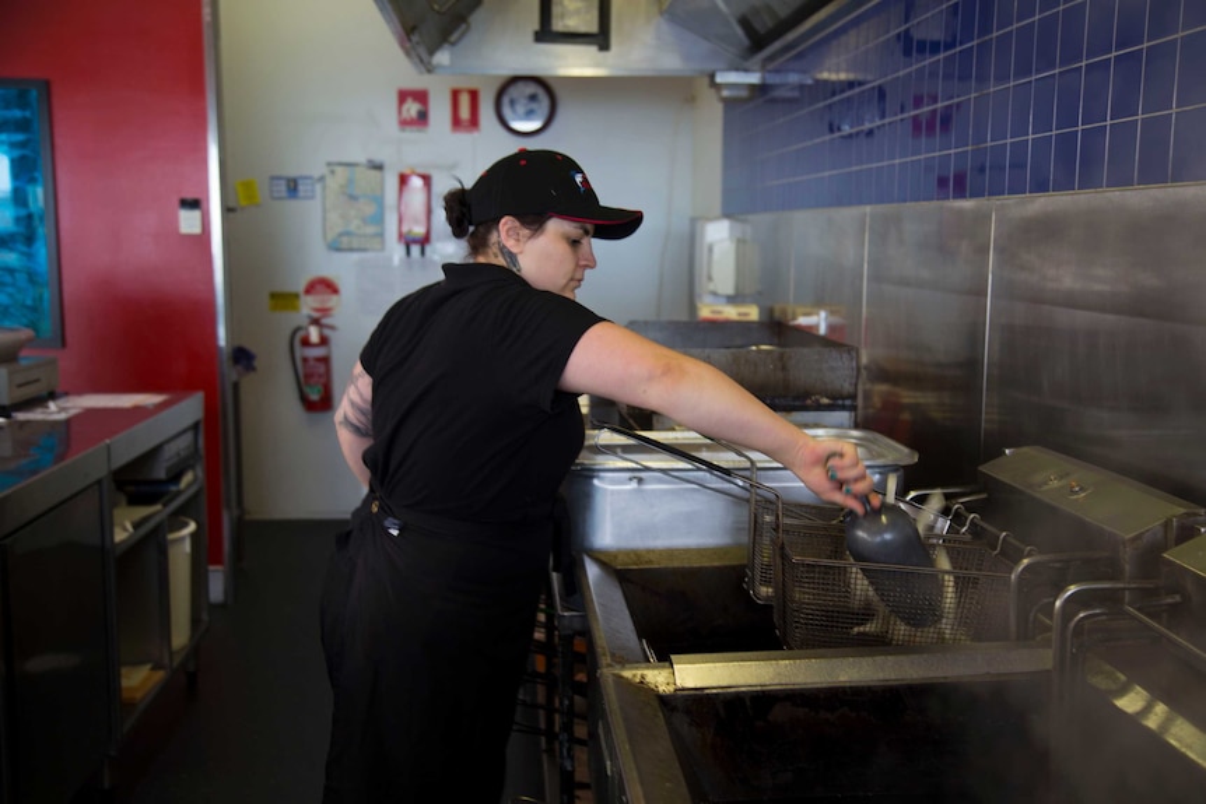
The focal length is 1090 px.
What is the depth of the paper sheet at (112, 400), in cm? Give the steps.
Edge pixels: (55, 400), (167, 398)
Real size ≈ 36.3 cm
Apparent size = √((167 − 55)² + (400 − 398)²) = 112 px
Depth = focal length × real size ÷ apparent size = 1090 × 36.3 ÷ 112 = 353.3 cm
